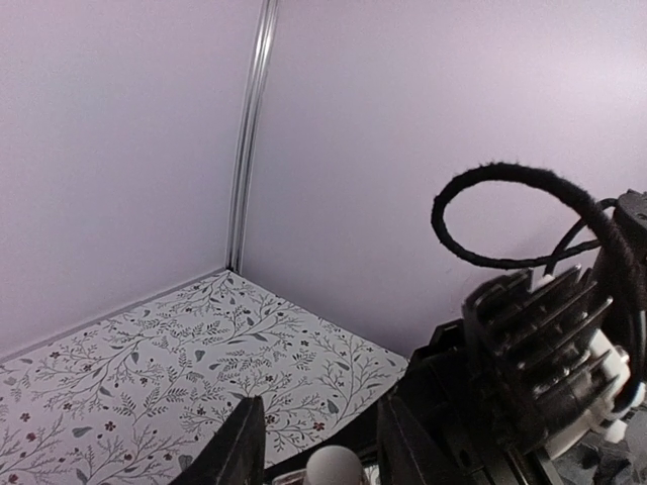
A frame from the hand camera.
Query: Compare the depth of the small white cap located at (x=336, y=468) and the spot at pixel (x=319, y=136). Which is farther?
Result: spot at pixel (x=319, y=136)
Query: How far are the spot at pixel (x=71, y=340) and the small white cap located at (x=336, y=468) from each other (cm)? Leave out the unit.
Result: 63.9
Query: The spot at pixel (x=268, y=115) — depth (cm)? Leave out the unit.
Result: 78.5
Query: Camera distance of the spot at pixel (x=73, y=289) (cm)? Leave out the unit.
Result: 53.3
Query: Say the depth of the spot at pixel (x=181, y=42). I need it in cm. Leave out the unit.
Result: 56.6
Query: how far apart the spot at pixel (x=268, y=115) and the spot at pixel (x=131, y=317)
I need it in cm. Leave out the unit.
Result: 54.9
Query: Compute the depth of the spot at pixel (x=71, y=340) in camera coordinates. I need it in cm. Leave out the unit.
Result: 50.3
